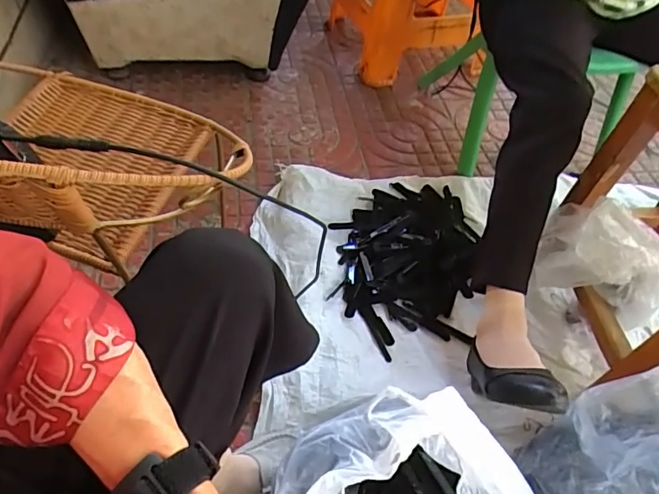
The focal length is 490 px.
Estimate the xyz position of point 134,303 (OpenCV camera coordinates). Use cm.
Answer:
(-14.1, 4.1, 34.4)

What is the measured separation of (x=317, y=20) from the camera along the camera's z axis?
5.111 ft

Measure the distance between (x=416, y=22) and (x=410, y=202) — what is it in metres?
0.496

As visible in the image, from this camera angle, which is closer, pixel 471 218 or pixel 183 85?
pixel 471 218

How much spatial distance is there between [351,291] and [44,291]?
0.600 metres

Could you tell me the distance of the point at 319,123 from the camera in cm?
117.0

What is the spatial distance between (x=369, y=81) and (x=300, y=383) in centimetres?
84.6

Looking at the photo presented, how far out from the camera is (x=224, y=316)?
337 millimetres

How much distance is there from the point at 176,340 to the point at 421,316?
55.2 centimetres

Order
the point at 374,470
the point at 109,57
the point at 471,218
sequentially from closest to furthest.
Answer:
the point at 374,470, the point at 471,218, the point at 109,57

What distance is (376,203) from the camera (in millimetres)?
967

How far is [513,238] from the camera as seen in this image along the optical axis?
82.3 centimetres

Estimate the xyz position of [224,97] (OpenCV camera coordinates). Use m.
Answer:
(-0.259, -0.367, 1.178)

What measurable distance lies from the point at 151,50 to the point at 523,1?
30.29 inches

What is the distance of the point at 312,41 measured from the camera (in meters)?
1.419

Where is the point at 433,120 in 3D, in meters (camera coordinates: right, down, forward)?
(0.243, -0.299, 1.175)

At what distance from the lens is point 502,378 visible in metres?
0.618

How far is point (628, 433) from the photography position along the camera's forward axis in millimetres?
605

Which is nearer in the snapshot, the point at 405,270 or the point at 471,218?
the point at 405,270

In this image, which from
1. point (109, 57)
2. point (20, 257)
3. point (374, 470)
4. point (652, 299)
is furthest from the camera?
point (109, 57)

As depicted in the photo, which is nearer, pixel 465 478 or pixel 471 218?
pixel 465 478

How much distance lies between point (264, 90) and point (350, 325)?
2.248 ft

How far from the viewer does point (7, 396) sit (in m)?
0.272
